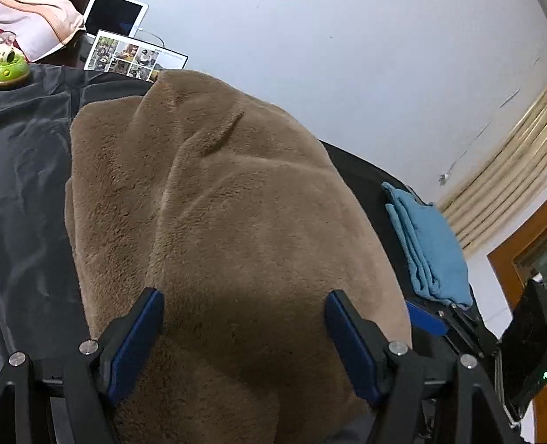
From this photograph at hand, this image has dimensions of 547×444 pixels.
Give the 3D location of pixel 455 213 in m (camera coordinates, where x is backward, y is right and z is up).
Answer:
(-1.223, 0.985, 0.042)

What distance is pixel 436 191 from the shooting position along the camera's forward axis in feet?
4.405

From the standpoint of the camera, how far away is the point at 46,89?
0.205 m

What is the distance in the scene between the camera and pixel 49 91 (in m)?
0.207

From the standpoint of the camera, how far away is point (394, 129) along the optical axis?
108.9 centimetres

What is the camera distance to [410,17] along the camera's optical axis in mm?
730

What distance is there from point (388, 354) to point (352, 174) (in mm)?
502

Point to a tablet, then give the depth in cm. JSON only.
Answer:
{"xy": [117, 15], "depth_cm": 54.3}

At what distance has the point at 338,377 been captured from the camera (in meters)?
0.112

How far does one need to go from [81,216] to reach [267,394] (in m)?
0.124

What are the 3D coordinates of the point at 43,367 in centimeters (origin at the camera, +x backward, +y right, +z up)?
(-5.3, -7.1, -4.8)

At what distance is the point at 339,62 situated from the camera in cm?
88.9

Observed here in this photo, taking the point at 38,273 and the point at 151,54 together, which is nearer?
the point at 38,273

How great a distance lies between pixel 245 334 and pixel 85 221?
93 mm

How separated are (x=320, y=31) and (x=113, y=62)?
70.9cm

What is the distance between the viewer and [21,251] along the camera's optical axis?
11.7cm

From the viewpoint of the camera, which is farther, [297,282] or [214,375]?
[297,282]

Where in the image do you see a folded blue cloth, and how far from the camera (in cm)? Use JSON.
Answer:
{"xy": [429, 248], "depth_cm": 45.8}

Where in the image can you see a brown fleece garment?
(240,230)

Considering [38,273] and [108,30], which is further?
[108,30]

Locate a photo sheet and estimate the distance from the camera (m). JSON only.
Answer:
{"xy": [134, 56], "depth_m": 0.586}

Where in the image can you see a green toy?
[5,72]
